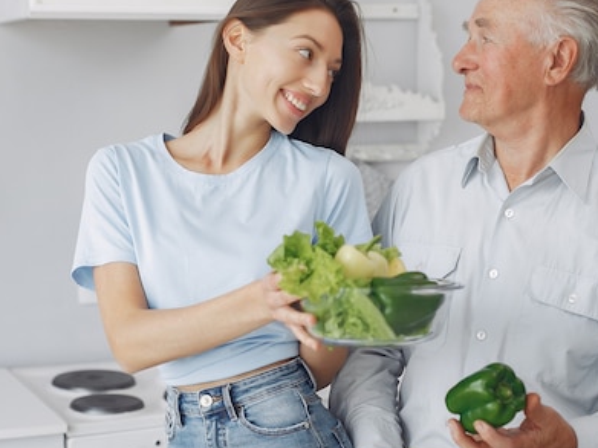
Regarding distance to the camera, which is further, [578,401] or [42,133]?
[42,133]

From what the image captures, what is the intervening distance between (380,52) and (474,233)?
5.79 ft

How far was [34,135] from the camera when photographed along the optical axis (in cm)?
333

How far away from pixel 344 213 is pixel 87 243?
14.8 inches

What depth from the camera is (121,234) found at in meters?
1.83

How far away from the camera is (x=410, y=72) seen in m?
3.70

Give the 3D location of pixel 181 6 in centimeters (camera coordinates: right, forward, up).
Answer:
(-27, 292, 50)

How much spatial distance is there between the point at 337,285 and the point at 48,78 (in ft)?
6.41

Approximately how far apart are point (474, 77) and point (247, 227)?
42cm

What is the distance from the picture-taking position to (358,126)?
11.9 ft

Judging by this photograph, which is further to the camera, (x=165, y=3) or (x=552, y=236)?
(x=165, y=3)

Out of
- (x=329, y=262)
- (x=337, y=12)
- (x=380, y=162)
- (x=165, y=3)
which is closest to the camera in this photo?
(x=329, y=262)

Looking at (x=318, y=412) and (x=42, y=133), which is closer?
(x=318, y=412)

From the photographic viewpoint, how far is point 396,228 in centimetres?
205

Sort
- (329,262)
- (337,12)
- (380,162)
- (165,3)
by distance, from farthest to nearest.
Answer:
(380,162) → (165,3) → (337,12) → (329,262)

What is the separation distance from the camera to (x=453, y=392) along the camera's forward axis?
1.75 metres

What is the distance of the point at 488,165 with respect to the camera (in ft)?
6.53

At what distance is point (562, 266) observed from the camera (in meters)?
1.89

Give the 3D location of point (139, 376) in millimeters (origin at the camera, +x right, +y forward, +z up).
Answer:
(-416, 3324, -401)

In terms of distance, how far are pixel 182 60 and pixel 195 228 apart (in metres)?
1.69

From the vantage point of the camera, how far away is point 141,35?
3401 millimetres

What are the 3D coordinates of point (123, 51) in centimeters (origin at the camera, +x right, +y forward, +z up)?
(-47, 339, 46)

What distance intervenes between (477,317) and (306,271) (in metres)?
0.44
